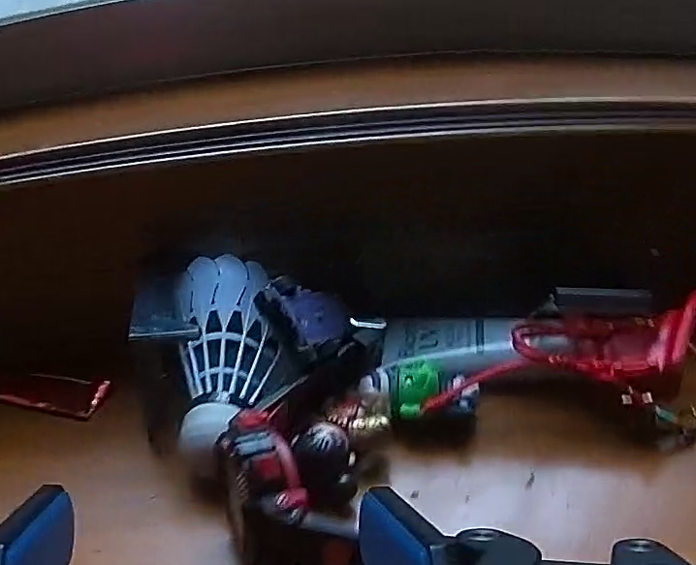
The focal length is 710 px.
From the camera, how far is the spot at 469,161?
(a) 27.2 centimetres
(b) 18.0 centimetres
a
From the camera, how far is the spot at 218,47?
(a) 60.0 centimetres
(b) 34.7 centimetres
b
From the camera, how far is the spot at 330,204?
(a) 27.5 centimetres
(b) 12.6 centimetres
a
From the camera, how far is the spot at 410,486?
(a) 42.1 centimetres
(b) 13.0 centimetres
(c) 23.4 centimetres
c
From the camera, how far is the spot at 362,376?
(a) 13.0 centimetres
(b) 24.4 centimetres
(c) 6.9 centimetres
b
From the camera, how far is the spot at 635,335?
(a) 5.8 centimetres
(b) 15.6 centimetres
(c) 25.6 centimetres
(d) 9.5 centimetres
c
